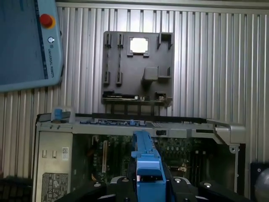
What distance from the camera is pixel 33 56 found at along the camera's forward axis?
1.511 feet

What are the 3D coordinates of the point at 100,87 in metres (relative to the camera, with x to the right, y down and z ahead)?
(-0.100, -0.046, 0.489)

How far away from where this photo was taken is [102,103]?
1.595 ft

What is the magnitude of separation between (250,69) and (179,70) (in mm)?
217

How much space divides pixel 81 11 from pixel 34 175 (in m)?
0.45

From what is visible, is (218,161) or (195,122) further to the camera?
(195,122)

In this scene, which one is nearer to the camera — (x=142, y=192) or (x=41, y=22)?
(x=142, y=192)

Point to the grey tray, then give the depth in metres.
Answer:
[138,69], 0.481 metres

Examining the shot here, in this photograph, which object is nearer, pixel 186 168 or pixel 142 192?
pixel 142 192

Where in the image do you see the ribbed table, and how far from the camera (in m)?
(218,63), 0.498 m

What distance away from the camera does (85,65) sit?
48.8 cm

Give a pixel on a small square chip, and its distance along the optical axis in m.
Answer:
(138, 44), 0.471 m

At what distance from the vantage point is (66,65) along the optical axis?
48.8cm

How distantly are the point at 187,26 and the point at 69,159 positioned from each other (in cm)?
48.2

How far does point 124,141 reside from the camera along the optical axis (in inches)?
18.53

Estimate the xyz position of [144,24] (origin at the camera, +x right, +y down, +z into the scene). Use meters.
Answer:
(0.029, -0.234, 0.496)

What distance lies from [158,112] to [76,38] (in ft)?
1.09

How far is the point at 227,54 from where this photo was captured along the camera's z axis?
497 millimetres

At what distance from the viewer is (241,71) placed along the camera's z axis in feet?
1.62

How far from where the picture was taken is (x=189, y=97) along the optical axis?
19.30 inches

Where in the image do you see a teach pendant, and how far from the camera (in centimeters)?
(27, 42), 46.1 centimeters
